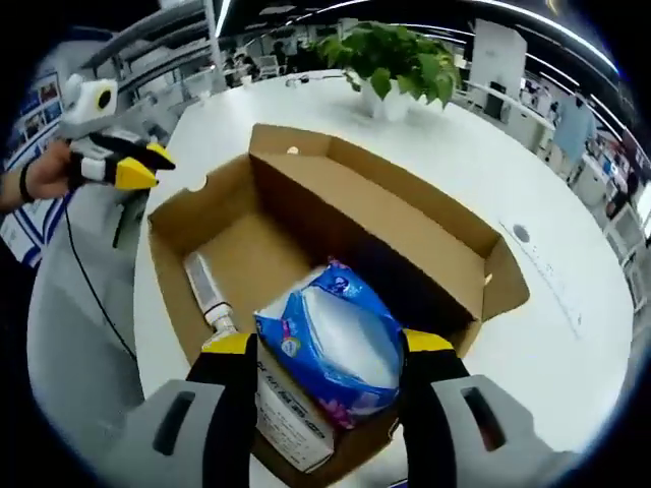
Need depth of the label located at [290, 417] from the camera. 13.7 cm.
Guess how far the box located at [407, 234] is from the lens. 17.6 cm.
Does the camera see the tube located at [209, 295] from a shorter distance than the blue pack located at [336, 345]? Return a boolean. False
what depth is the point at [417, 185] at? 25.9 cm.
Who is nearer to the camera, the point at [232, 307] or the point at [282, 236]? The point at [232, 307].
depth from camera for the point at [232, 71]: 354.8 cm.
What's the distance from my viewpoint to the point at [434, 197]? 24.6 cm.
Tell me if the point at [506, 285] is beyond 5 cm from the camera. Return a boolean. True
